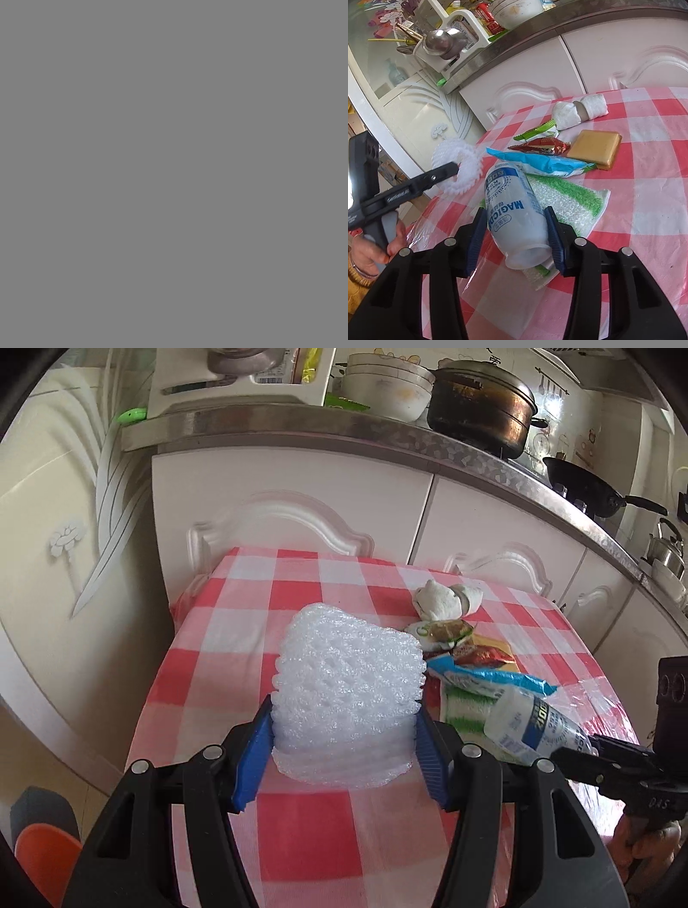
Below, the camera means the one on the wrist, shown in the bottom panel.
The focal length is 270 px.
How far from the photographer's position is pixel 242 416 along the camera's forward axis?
8.49 inches

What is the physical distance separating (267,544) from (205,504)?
0.368 ft

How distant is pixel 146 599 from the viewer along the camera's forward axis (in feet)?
1.40

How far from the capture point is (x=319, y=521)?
0.34 metres

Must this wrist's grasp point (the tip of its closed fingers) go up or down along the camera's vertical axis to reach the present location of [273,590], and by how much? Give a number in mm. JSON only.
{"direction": "up", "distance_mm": 81}

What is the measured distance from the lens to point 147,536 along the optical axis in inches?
15.06

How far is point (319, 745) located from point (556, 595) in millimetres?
619

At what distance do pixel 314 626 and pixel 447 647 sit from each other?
13.6 cm

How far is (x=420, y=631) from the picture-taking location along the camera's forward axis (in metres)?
0.22

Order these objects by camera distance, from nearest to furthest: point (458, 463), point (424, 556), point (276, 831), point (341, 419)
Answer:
point (276, 831), point (341, 419), point (458, 463), point (424, 556)

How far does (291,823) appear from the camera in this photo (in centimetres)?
12.0

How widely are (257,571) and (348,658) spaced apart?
0.24m

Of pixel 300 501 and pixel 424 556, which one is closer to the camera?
pixel 300 501

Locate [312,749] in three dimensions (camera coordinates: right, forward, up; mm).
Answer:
(-13, 97, -46)

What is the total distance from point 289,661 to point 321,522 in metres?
0.29

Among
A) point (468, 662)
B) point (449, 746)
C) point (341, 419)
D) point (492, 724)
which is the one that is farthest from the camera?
point (341, 419)

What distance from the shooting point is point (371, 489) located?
0.32 m

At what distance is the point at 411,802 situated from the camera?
139 mm

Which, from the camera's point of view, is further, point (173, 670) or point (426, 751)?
point (173, 670)

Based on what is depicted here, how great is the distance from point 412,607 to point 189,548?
332mm

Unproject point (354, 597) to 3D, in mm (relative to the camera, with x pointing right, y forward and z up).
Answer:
(10, 293, 39)

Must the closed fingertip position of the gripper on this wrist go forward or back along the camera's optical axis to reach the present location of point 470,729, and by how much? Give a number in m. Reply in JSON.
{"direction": "forward", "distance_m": 0.030}

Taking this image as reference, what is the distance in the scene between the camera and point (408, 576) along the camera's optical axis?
1.177ft

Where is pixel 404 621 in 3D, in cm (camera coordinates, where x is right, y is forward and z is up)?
(6.2, 27.7, 1.2)

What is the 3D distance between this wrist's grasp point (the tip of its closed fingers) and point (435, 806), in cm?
9.7

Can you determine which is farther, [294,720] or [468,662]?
[468,662]

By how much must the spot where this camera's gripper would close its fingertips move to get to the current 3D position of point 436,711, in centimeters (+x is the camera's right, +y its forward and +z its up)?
(7.2, 6.3, -2.7)
